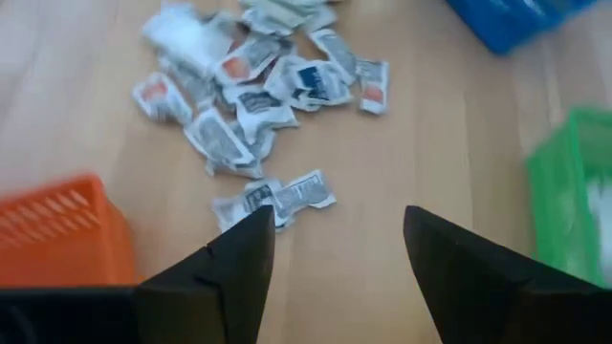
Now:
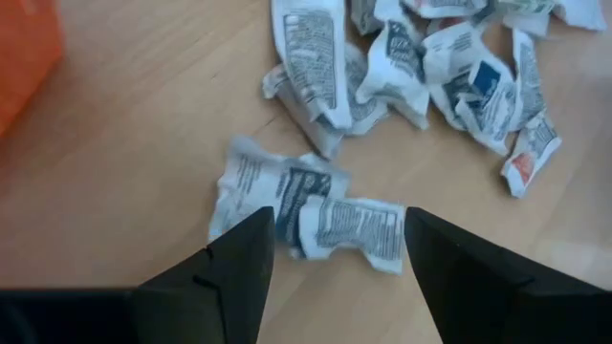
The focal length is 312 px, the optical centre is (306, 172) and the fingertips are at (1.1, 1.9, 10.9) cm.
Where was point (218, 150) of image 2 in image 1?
[208, 213]
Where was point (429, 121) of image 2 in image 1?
[300, 117]
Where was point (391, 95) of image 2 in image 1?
[267, 126]
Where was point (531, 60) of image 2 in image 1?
[334, 39]
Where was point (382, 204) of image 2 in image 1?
[306, 176]
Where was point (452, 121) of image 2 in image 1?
[311, 108]
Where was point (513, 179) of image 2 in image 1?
[370, 105]
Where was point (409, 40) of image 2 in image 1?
[255, 95]
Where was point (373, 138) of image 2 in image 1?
[276, 150]
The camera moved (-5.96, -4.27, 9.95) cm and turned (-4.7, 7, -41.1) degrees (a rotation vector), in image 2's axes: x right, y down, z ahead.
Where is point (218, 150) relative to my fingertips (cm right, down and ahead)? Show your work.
Same point in image 1: (208, 213)
Lens distortion: small
With the camera's turn undone = (208, 213) rotated by (4.7, -7, 41.1) degrees = (173, 99)
Shift in y = 99 - 150 = -51 px
Pixels from centre = 99 - 172 = -73 px
Depth = (focal length * move down - pixels from centre * move ahead) / shift = (312 * (-4.27) - (-73) * 9.95) / (-51) = (-1332.24 - (-726.35)) / (-51) = -605.89 / (-51) = 11.9 cm
Right of the camera = (x - centre x) * depth / focal length = (218 - 306) * 11.9 / 312 = -3.4 cm
Down from the camera = (y - centre y) * depth / focal length = (150 - 172) * 11.9 / 312 = -0.8 cm
Offset = (right, down, depth) - fingertips = (-3.4, -0.8, 11.9) - (1.1, 1.9, 10.9) = (-4.5, -2.7, 1.0) cm
Would the fingertips close on that exact spot? no
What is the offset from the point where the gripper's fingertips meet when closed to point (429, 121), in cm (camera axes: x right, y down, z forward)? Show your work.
Same point in image 1: (300, 117)
Lens distortion: small
With the camera's turn undone = (300, 117) rotated by (4.7, -7, 41.1) degrees = (312, 89)
Shift in x = 312 - 429 = -117 px
Pixels from centre = 312 - 306 = 6 px
Depth = (focal length * move right - pixels from centre * move ahead) / shift = (312 * (-5.96) - 6 * 9.95) / (-117) = (-1859.52 - 59.7) / (-117) = -1919.22 / (-117) = 16.4 cm
Right of the camera = (x - centre x) * depth / focal length = (429 - 306) * 16.4 / 312 = 6.5 cm
Down from the camera = (y - centre y) * depth / focal length = (121 - 172) * 16.4 / 312 = -2.7 cm
Offset = (right, down, depth) - fingertips = (6.5, -2.7, 16.4) - (1.1, 1.9, 10.9) = (5.4, -4.6, 5.5) cm
Would the fingertips close on that exact spot? no
